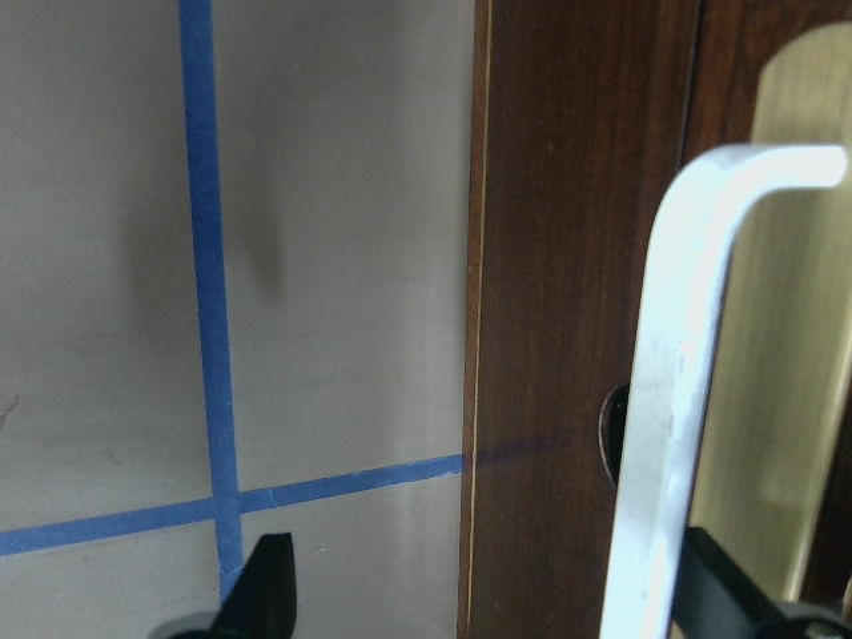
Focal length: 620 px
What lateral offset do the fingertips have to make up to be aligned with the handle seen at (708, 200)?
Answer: It's 3.6 centimeters right.
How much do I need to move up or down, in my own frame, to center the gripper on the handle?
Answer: About 8.4 centimeters up.
